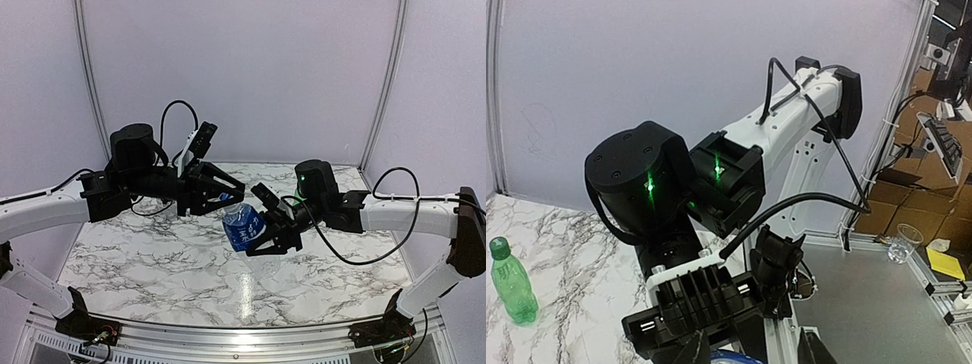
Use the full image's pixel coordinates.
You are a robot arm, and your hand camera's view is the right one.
Relative to the gripper, is the green cap at (498, 249) on the left?

Yes.

Could you work out how far sideways the hand must move to line up with the green bottle at (511, 283), in inches? Round it. Use signs: + is right.

-14

Give the along-axis distance from the fingertip plane to the green bottle at (511, 283). Answer in inches. Round it.

7

How far ahead, along the approach direction, is the green cap at (498, 249) from the gripper fingers, in inches? Round it.

7

